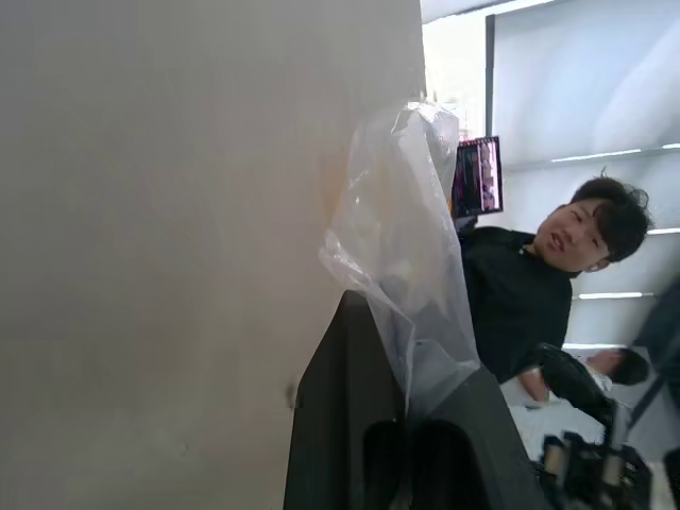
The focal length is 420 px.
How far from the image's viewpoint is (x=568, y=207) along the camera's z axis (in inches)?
37.30

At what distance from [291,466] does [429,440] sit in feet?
0.07

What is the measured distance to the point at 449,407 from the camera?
0.06m

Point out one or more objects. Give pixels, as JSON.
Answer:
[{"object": "small lit screen", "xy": [478, 176]}]

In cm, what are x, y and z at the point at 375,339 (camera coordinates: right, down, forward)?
(0.6, 1.4, 6.9)

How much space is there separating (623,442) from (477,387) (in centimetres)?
28.5

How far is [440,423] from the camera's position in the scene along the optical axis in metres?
0.06

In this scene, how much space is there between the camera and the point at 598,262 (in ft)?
3.06

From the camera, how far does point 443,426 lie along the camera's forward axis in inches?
2.43

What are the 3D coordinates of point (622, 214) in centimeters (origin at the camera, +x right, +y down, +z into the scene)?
(61.5, -9.6, 89.8)

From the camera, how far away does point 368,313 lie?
7.4 centimetres

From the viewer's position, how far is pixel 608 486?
0.26 metres

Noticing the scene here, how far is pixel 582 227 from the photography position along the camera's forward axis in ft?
3.02
